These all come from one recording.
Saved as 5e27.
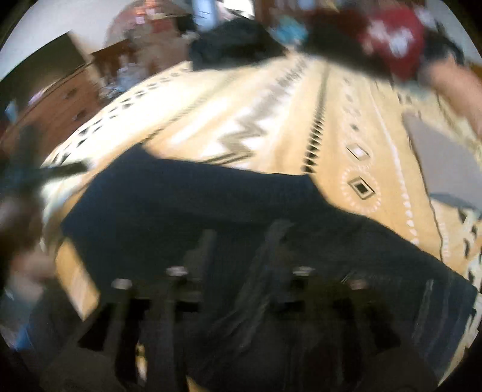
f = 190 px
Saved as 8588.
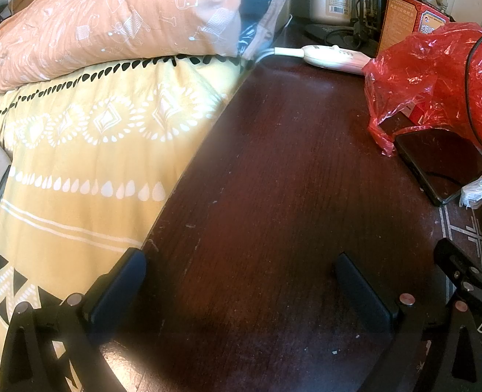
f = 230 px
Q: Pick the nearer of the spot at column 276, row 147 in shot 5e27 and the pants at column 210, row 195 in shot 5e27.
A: The pants at column 210, row 195 in shot 5e27, by the look of it.
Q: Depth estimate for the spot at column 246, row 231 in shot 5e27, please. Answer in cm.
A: It's about 21.8cm away.
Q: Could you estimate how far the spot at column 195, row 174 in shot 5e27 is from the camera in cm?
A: Maybe 27.8cm.
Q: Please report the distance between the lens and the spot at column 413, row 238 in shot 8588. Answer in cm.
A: Depth: 10.0cm.
